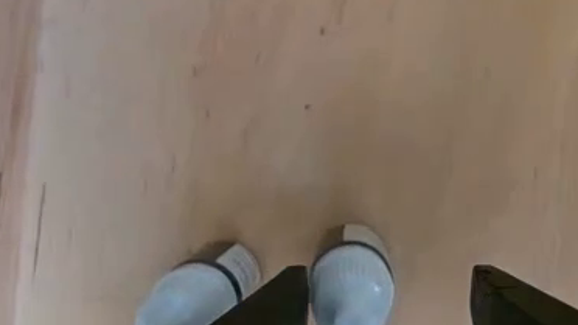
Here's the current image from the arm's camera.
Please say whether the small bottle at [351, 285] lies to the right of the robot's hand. No
